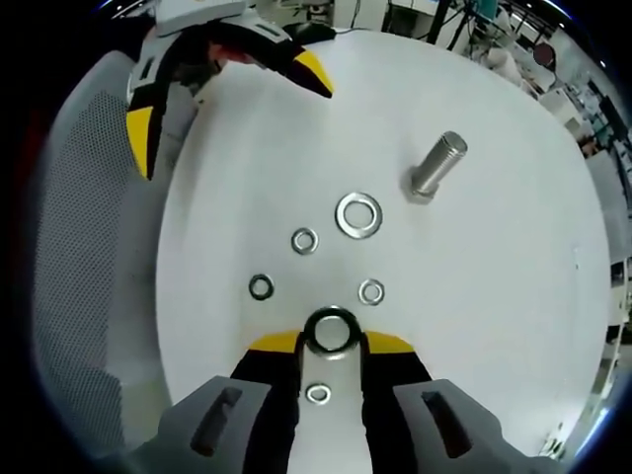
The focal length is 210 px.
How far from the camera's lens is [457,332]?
13.7cm

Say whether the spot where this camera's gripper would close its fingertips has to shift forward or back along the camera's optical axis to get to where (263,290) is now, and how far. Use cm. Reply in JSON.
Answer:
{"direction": "forward", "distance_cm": 2.0}

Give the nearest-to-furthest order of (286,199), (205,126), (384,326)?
(384,326) → (286,199) → (205,126)

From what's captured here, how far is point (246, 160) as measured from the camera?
169 mm

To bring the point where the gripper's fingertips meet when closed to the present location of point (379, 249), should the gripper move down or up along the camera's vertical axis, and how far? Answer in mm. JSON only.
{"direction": "up", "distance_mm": 56}

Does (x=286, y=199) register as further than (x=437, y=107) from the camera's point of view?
No

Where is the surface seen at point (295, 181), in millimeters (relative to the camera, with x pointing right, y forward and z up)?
(-22, 164, 49)

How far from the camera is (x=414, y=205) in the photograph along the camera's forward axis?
16.0 cm

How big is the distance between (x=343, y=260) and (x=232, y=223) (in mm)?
91

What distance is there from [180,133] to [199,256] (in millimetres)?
156

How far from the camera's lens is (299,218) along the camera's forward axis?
157mm

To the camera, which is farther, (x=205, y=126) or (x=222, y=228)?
(x=205, y=126)

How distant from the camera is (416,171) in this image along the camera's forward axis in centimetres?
14.2

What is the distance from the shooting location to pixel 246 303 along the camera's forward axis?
0.470ft

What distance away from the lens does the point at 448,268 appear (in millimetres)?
149

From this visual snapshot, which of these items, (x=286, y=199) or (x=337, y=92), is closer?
(x=286, y=199)

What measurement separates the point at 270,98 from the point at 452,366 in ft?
1.06

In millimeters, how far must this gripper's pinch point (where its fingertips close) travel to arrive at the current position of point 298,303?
33

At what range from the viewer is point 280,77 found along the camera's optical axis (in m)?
0.20

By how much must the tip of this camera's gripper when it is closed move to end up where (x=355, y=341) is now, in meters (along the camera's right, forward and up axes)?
(0.018, 0.001, -0.004)

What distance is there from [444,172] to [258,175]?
0.477 feet

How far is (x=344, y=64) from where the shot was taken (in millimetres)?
206

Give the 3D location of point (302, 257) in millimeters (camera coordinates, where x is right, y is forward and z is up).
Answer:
(-15, 151, -11)

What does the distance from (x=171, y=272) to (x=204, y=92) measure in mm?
240

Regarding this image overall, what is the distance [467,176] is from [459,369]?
0.18 metres

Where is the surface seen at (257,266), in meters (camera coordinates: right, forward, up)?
(-0.049, 0.149, -0.018)

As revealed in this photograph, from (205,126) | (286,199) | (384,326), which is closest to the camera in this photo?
(384,326)
